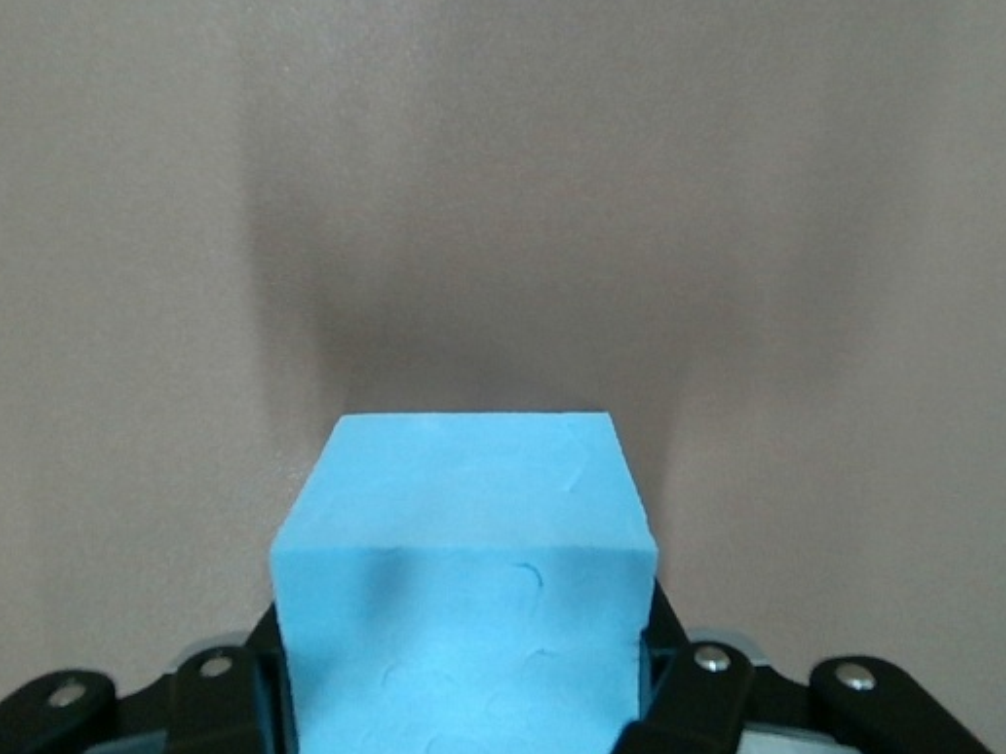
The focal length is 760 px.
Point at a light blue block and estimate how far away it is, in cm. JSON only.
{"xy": [463, 558], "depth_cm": 11.6}
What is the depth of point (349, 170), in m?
0.16
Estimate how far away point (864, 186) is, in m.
0.17
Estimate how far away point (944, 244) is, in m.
0.17
